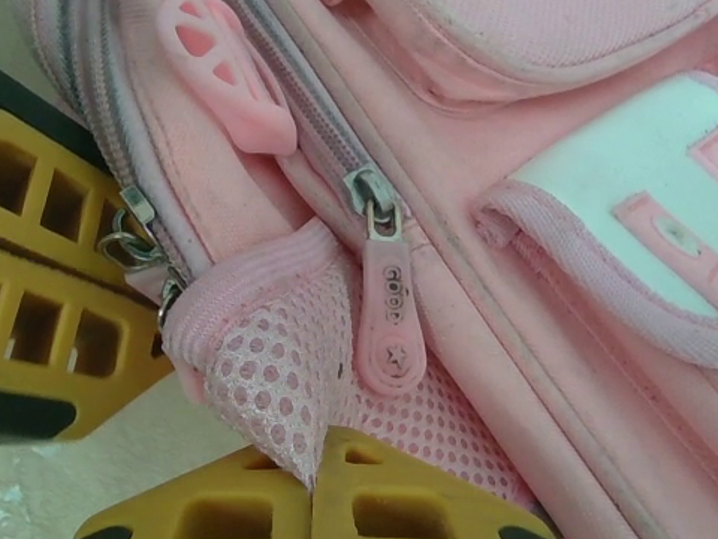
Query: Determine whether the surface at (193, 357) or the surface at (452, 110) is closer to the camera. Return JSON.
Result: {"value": "surface at (193, 357)"}
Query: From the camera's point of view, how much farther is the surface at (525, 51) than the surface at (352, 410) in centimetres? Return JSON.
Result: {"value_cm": 4.2}
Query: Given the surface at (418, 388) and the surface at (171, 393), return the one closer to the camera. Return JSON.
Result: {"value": "surface at (418, 388)"}
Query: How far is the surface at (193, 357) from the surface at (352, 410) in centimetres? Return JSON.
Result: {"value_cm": 3.9}
